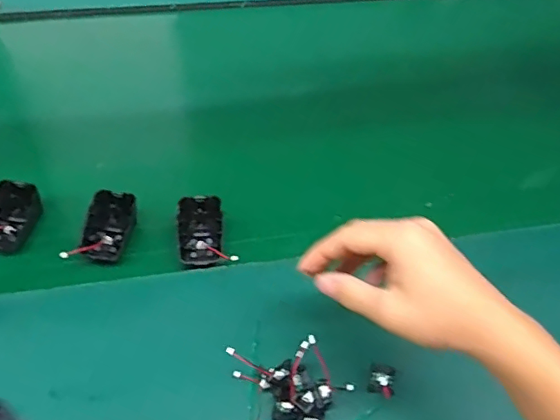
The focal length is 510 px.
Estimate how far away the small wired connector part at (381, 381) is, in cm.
43.4
